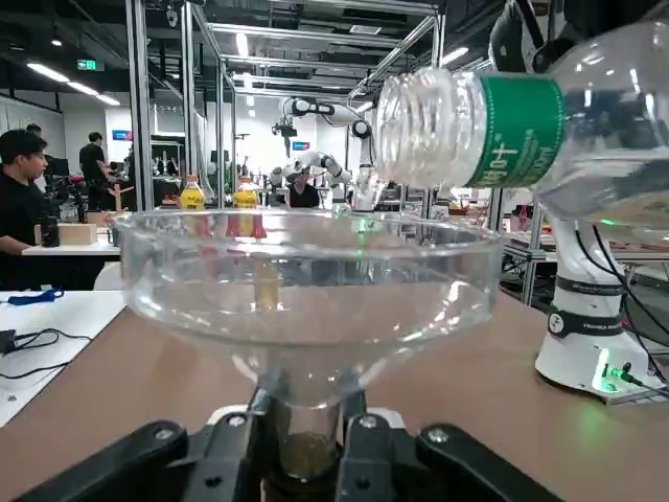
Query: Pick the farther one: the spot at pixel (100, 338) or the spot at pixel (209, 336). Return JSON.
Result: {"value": "spot at pixel (100, 338)"}
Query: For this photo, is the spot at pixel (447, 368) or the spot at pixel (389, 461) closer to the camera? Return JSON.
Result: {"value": "spot at pixel (389, 461)"}
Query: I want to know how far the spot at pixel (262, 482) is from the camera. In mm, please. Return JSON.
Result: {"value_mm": 130}
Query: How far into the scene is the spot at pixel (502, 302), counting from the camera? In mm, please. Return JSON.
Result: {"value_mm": 1294}
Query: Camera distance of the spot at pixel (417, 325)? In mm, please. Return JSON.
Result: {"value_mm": 100}
